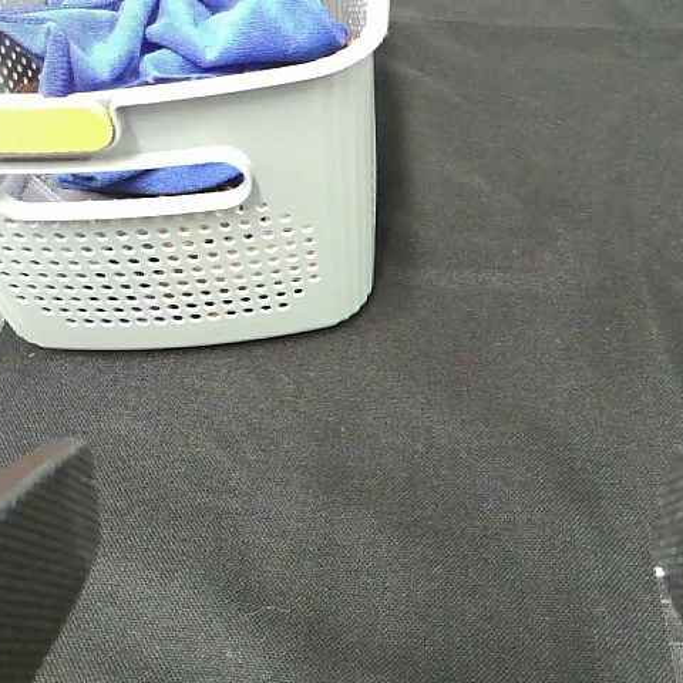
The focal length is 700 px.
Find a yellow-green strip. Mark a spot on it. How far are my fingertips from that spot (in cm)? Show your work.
Where the fingertips would meet: at (383, 495), depth ≈ 12.1 cm
Yellow-green strip: at (17, 128), depth ≈ 29.1 cm
Ahead = object depth - fingertip depth = 29.1 - 12.1 = 17.0 cm
Right of the fingertips ≈ -15.0 cm
Down from the fingertips ≈ -10.6 cm
Distance = sqrt(ahead^2 + right^2 + down^2) = sqrt(17.0^2 + (-15.0)^2 + (-10.6)^2) = 25.0 cm
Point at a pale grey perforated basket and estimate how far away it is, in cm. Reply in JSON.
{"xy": [175, 271], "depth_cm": 38.3}
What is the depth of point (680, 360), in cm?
43.2
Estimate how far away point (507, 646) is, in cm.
33.0
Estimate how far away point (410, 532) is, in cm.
36.6
